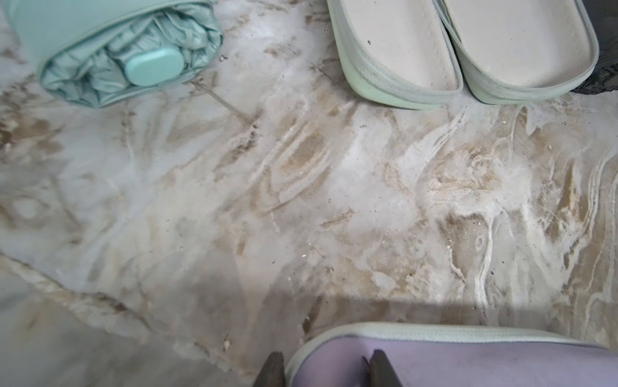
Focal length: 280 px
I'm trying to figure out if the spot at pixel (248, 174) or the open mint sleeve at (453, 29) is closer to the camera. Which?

spot at pixel (248, 174)

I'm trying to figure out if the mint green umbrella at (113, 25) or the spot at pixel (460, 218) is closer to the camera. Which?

mint green umbrella at (113, 25)

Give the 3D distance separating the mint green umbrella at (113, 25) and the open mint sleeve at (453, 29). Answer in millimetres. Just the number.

179

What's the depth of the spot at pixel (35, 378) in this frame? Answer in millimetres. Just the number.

96

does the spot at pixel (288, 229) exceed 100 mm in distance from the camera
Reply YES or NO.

YES

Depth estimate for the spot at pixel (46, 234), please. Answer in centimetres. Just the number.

10.8

